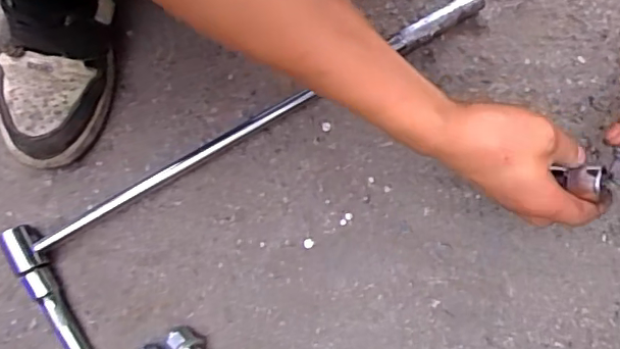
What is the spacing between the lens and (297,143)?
1.760 ft

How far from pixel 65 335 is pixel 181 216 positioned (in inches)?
5.25

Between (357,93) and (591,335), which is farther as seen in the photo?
(591,335)

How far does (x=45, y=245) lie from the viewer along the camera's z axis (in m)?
0.520

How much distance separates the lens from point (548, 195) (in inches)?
14.06

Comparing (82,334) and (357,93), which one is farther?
(82,334)

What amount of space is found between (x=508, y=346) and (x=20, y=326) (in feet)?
1.387

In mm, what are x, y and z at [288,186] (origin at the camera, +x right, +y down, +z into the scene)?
(-19, 10, 530)

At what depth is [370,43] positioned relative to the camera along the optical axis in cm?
32.8

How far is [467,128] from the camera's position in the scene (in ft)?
1.133

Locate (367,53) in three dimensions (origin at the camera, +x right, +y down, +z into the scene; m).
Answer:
(0.034, -0.071, 0.327)

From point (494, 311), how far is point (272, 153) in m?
0.246

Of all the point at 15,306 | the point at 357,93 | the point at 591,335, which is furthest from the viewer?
the point at 15,306

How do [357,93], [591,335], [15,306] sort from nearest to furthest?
[357,93] < [591,335] < [15,306]

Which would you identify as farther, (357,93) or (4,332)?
(4,332)

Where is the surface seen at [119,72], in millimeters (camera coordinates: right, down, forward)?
(-179, -97, 561)

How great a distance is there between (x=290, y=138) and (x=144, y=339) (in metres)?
0.217

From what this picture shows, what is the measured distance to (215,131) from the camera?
0.543m

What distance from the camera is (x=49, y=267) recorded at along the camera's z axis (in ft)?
1.703

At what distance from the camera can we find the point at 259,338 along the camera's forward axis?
51.0cm

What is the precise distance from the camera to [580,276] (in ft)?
1.615

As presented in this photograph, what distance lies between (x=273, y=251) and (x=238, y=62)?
0.182 metres

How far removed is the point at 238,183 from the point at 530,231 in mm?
272
